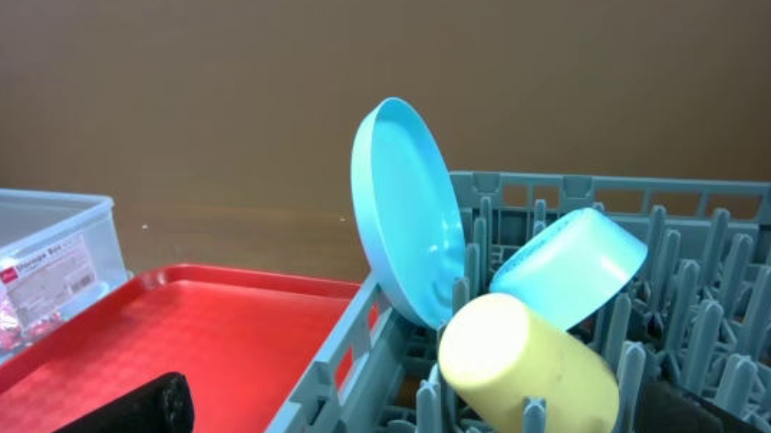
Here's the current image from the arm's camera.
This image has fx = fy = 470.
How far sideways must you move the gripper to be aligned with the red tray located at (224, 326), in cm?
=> Left: 18.2cm.
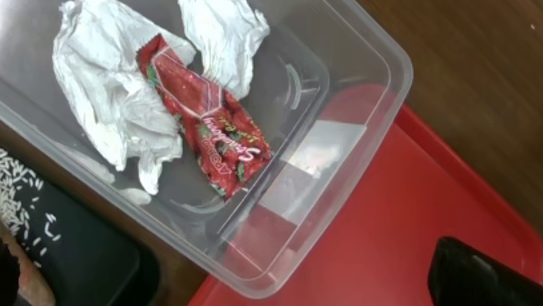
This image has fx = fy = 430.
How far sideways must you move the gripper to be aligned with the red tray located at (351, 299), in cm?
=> Right: 11.3cm.
